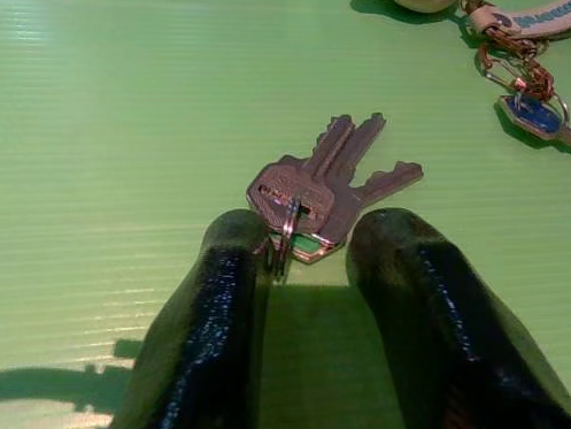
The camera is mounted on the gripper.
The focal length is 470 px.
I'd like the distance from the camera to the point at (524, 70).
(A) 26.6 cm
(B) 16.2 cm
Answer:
B
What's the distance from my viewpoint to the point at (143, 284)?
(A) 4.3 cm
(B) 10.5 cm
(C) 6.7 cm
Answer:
B
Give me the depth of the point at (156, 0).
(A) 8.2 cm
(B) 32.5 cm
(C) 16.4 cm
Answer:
C
